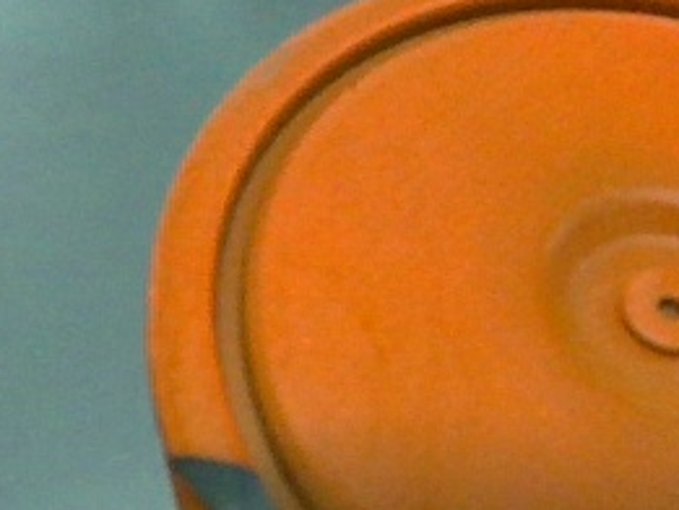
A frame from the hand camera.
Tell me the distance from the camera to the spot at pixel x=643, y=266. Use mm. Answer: 69 mm
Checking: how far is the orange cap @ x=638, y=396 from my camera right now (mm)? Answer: 70 mm
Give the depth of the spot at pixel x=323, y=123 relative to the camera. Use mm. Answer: 66 mm
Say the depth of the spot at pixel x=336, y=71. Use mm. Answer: 68 mm
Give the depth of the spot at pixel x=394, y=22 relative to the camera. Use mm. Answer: 68 mm
